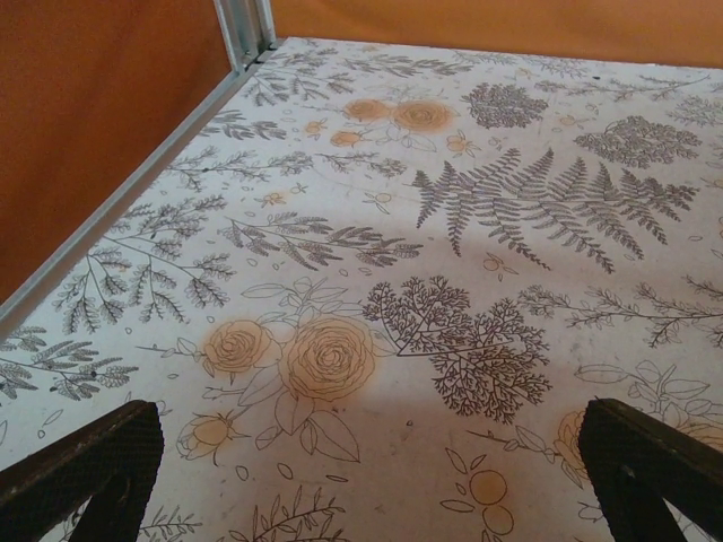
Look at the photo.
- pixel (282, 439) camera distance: 16.4 cm
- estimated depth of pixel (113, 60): 31.3 cm
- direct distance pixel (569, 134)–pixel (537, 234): 10.0 cm
